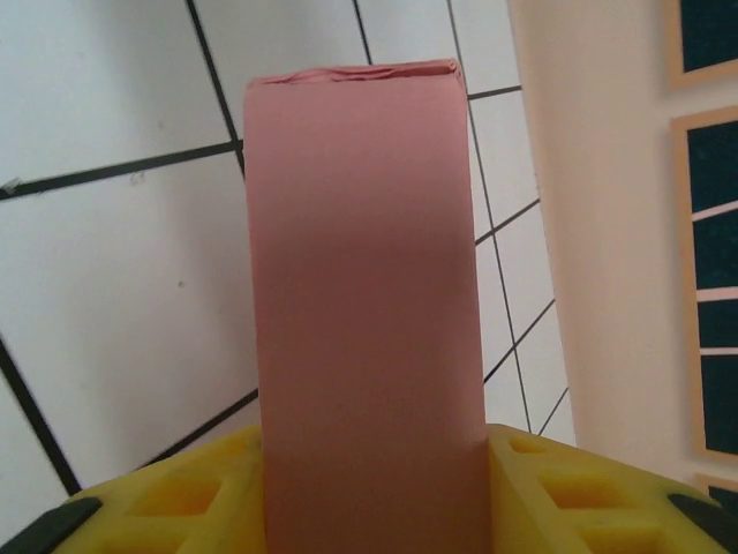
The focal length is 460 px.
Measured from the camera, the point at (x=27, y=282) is 13.5 centimetres away.
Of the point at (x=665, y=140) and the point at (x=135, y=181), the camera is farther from the point at (x=665, y=140).
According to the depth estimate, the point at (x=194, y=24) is 17.4 centimetres from the camera.
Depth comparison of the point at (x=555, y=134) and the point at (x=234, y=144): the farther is the point at (x=555, y=134).
